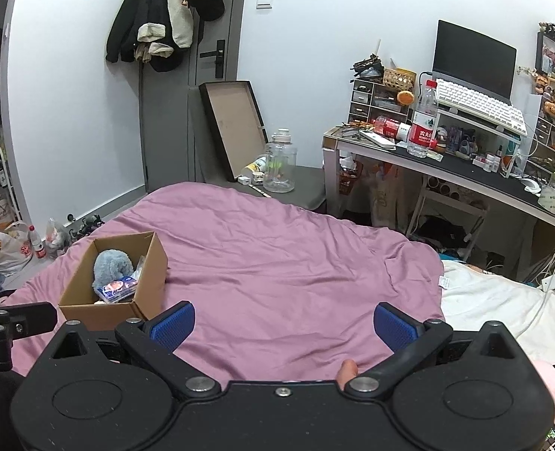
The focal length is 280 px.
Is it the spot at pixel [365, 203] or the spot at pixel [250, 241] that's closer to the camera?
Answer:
the spot at pixel [250, 241]
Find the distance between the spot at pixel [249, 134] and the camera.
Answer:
approximately 46.9 inches
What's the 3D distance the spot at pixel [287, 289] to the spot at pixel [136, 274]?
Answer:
approximately 11.3 inches
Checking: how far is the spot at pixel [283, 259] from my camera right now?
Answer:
approximately 23.8 inches
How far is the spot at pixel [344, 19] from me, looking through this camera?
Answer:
approximately 35.6 inches
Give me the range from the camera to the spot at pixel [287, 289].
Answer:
approximately 20.6 inches
